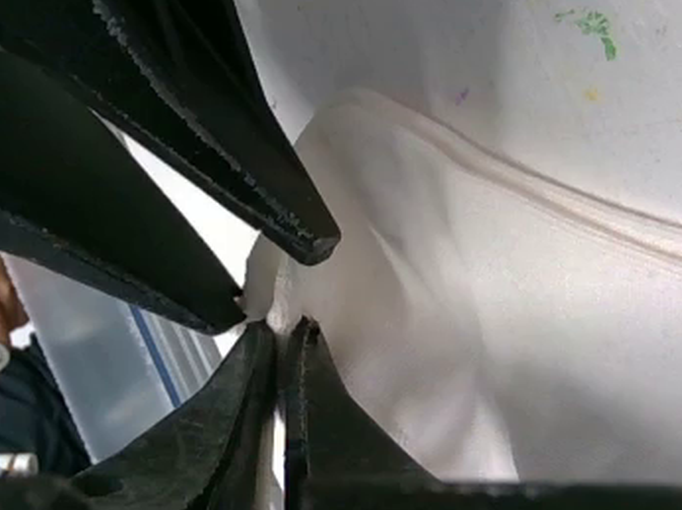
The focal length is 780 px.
Which is at less depth: the spot at (142, 8) or the spot at (474, 444)? The spot at (142, 8).
Which is nearer to the camera, would you say: the spot at (34, 414) or the spot at (135, 73)? The spot at (135, 73).
Depth of the spot at (73, 270) from the viewer? No need to be exact. Write numbers in words. Twelve centimetres.
Is the spot at (531, 85) at less than 20 centimetres from the camera? Yes.
What's the range from the camera to the spot at (75, 274)? No need to be exact. Write numbers in words. Thirteen centimetres.
